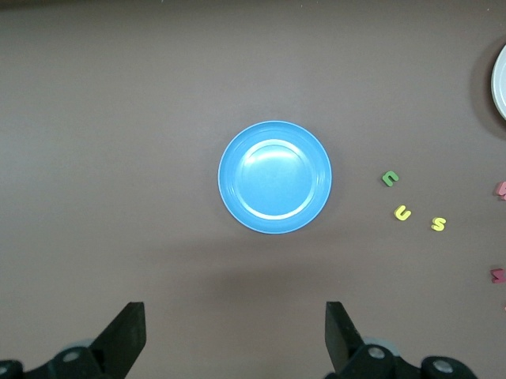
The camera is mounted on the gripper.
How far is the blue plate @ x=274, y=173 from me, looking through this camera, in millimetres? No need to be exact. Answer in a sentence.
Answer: Seen from the camera, the blue plate lies at a depth of 551 mm.
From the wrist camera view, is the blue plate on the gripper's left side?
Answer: no
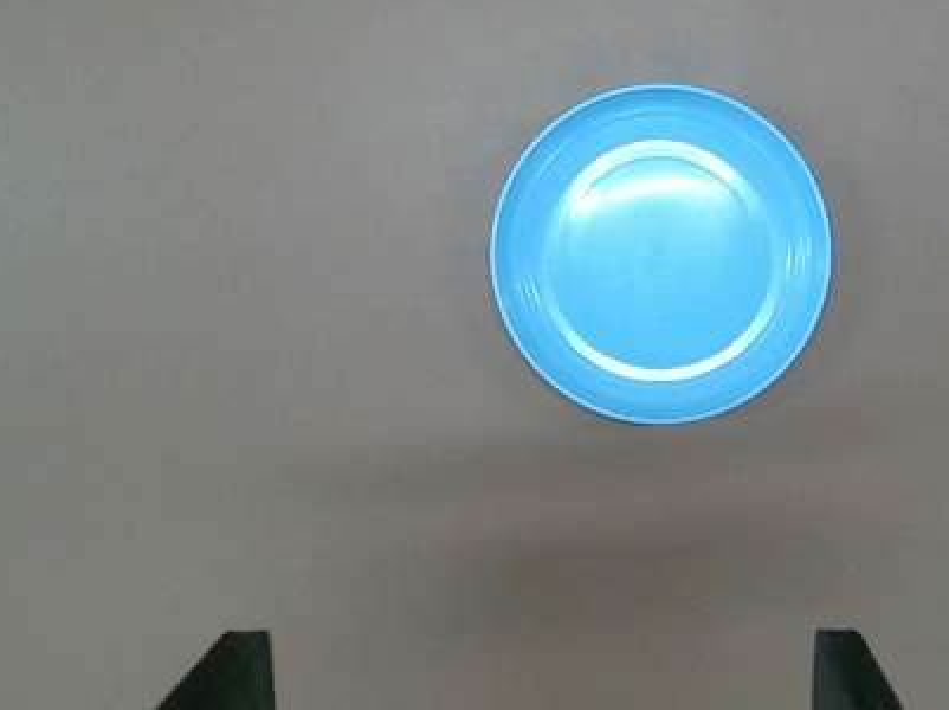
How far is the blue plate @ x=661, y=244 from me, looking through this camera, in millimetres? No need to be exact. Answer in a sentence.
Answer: Seen from the camera, the blue plate lies at a depth of 550 mm.
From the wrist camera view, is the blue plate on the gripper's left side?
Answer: no
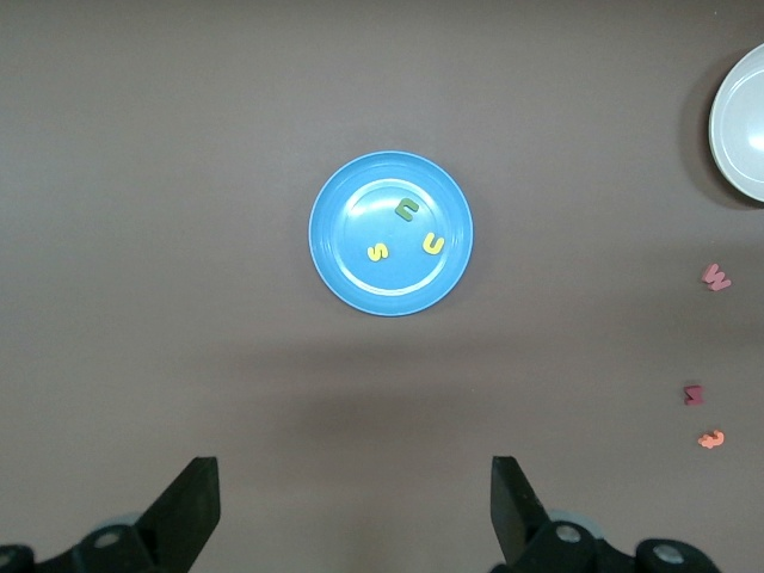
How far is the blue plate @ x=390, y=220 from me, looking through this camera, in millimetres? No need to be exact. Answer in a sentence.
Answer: Seen from the camera, the blue plate lies at a depth of 573 mm.
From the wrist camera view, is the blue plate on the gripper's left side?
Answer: no
